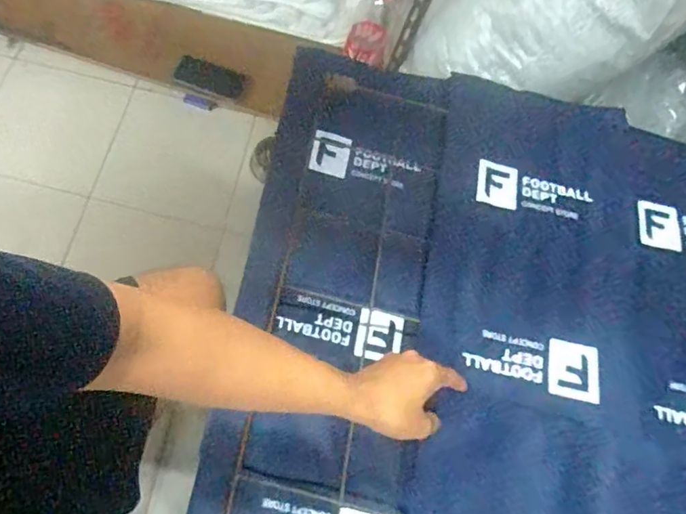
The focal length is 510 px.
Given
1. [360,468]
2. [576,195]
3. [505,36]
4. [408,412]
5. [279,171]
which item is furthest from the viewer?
[505,36]

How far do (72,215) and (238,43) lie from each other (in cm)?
55.7

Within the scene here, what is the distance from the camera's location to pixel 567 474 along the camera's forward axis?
60.9cm

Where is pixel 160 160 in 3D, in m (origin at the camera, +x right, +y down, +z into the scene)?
(-0.415, -0.218, 1.091)

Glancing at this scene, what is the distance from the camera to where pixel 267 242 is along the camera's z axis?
24.76 inches

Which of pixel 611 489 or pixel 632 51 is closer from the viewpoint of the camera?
pixel 611 489

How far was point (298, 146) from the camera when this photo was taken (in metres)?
0.667

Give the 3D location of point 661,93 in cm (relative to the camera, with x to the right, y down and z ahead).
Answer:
(65.1, -35.2, 118.2)

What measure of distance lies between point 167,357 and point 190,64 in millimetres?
945

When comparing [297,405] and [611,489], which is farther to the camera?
[611,489]

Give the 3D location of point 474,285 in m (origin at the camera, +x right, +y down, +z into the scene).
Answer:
(0.150, 0.030, 0.655)

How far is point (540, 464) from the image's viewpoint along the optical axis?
0.606 metres

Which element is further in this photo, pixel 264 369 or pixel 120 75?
pixel 120 75

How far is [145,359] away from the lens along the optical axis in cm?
37.4

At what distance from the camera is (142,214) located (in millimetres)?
1044

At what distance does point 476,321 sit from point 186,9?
3.212 ft

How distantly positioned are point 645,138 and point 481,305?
0.359 meters

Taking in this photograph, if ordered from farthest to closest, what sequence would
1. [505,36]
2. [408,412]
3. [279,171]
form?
[505,36]
[279,171]
[408,412]

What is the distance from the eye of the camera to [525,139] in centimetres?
72.1

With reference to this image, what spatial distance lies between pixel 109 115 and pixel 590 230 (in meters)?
0.957

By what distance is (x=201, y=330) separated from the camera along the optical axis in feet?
1.311

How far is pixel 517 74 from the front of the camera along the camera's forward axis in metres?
1.026

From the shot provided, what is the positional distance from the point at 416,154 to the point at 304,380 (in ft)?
1.221
